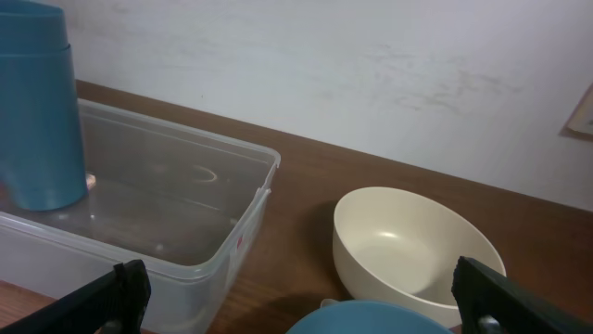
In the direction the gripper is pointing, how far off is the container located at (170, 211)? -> Roughly 237 millimetres.
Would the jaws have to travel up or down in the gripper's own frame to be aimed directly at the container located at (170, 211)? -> The gripper should go down.
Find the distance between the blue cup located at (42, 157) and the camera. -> Roughly 294 millimetres from the viewpoint.
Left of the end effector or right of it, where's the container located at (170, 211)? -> Left, I think.
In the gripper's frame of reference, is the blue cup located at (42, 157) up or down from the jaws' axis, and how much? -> Move 43 millimetres down.
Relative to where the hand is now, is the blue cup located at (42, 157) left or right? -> Pretty sure it's left.
